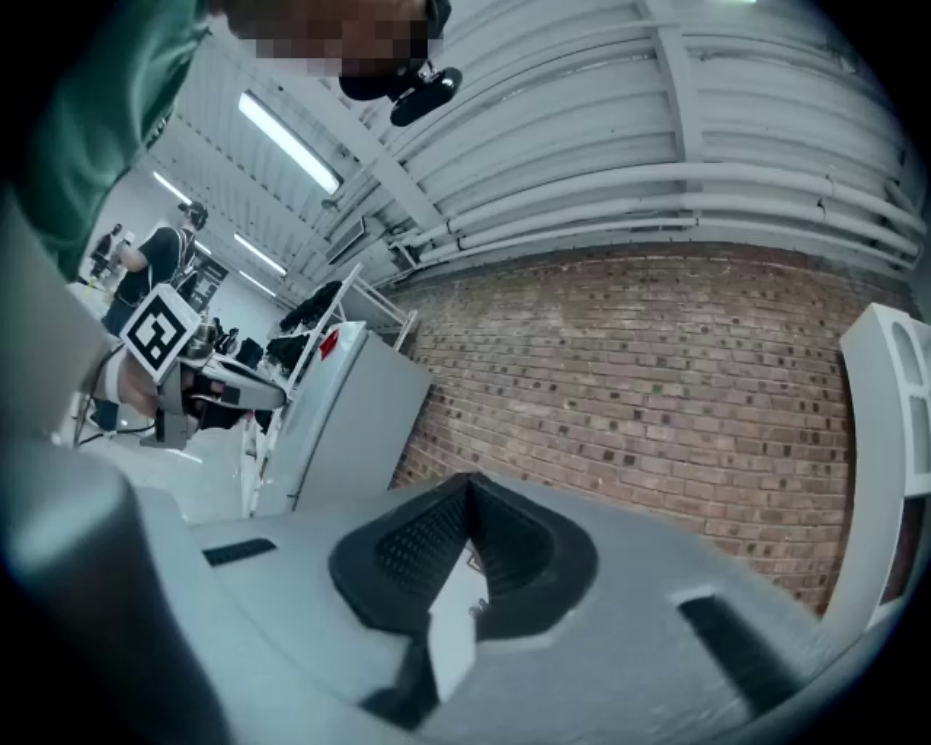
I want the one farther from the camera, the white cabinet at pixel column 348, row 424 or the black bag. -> the black bag
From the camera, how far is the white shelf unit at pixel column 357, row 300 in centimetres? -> 161.9 centimetres
